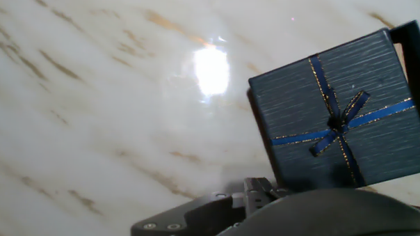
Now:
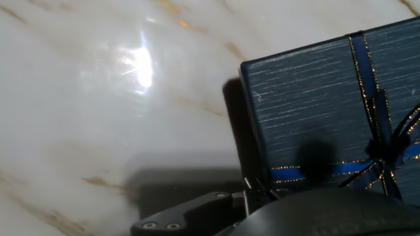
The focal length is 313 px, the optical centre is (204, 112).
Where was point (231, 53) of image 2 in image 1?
[251, 70]
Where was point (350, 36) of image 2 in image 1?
[309, 57]
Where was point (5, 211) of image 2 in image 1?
[130, 172]
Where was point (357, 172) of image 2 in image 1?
[322, 137]
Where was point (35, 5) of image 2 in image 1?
[135, 57]
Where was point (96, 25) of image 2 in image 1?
[168, 64]
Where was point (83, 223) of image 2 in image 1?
[171, 177]
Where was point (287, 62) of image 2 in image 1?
[274, 76]
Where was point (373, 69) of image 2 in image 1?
[325, 76]
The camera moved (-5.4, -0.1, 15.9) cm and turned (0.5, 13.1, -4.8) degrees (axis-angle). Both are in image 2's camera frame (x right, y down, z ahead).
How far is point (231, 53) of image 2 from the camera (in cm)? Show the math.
In image 1: (251, 70)
Lens distortion: small
Without the rotation = (251, 70) rotated by (-0.5, -13.1, 4.8) degrees = (182, 74)
Disparity in x = 182 - 231 = -49 px
Pixels from centre = 182 - 204 = -22 px
Depth = (focal length * move right - pixels from centre * move ahead) / disparity = (313 * (-5.4) - (-22) * 15.9) / (-49) = (-1690.2 - (-349.8)) / (-49) = -1340.4 / (-49) = 27.4 cm
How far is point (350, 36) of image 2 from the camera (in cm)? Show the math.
In image 1: (309, 57)
Lens distortion: small
Without the rotation = (309, 57) rotated by (-0.5, -13.1, 4.8) degrees = (238, 68)
Disparity in x = 238 - 350 = -112 px
Pixels from centre = 238 - 204 = 34 px
Depth = (focal length * move right - pixels from centre * move ahead) / disparity = (313 * (-5.4) - 34 * 15.9) / (-112) = (-1690.2 - 540.6) / (-112) = -2230.8 / (-112) = 19.9 cm
